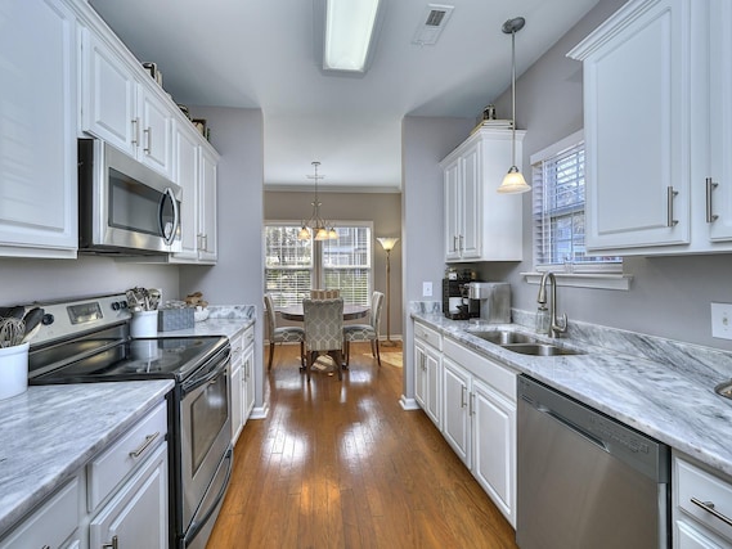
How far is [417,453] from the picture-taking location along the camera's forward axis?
98.8 inches

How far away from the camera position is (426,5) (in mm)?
1926

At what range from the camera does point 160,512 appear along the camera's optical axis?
1254mm

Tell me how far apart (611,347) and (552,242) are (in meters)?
0.83

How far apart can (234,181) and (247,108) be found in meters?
0.65

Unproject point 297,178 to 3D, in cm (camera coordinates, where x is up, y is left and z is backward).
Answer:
(154, 109, -566)

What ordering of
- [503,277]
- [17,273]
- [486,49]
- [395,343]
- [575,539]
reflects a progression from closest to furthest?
[575,539]
[17,273]
[486,49]
[503,277]
[395,343]

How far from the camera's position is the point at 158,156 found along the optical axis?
6.55ft

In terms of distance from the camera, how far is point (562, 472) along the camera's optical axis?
1284 mm

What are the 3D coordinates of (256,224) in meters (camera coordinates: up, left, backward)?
(0.44, 0.97, -3.13)

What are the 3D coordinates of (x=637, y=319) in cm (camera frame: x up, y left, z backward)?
(-21, -128, -169)

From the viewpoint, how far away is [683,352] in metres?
1.45

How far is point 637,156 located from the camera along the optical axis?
1.32 meters

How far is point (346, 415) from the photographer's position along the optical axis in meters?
3.15

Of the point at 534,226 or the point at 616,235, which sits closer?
the point at 616,235

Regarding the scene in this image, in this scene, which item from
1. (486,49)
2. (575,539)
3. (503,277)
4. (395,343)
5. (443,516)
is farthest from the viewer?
(395,343)

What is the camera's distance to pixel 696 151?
3.66 feet

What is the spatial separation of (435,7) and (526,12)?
53 centimetres

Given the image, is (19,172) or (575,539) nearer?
(19,172)

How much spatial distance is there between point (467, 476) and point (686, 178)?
195cm

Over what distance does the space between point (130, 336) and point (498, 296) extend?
8.23 ft

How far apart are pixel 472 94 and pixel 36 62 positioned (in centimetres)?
278

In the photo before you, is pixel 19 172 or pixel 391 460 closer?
pixel 19 172
